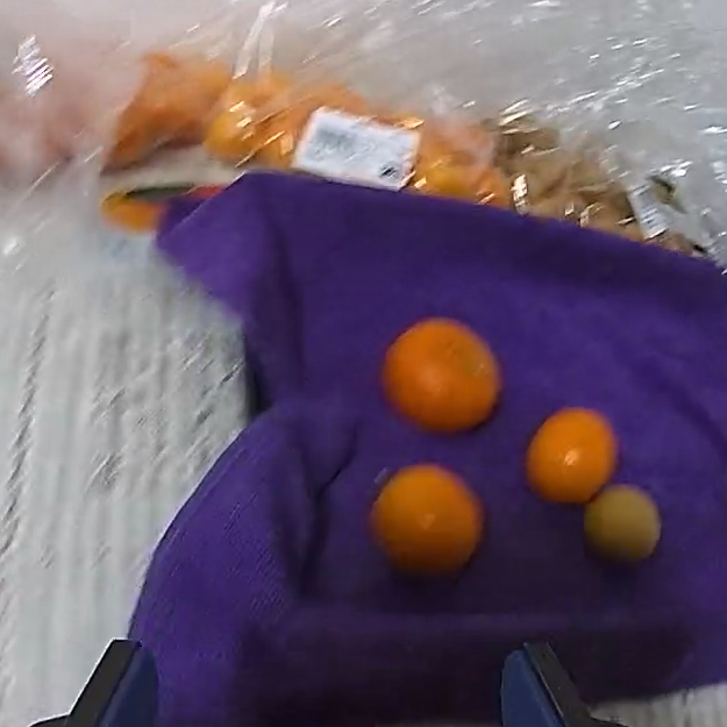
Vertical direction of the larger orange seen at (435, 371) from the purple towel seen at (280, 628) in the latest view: up
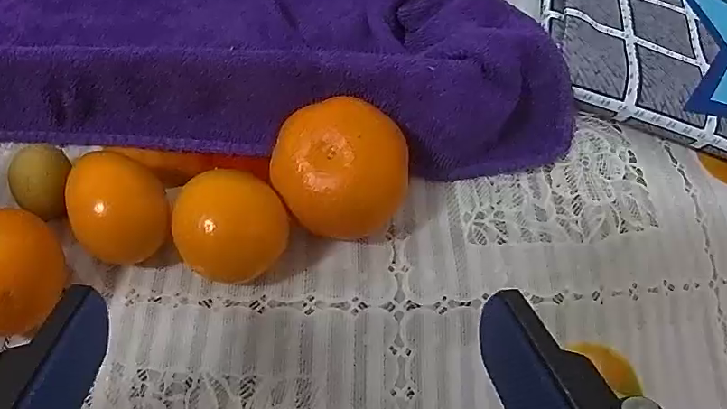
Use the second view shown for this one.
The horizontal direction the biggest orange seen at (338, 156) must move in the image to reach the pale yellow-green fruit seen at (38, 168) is left.
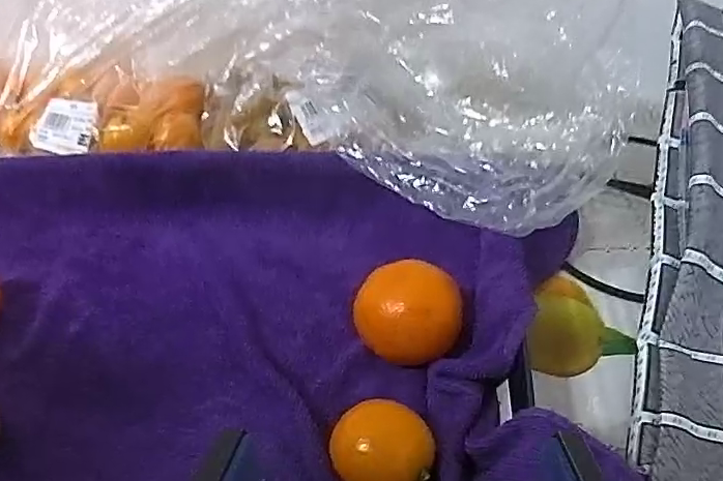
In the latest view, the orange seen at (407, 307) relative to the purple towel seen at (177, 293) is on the right.
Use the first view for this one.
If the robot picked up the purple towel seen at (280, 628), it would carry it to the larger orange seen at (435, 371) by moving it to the right in the frame.
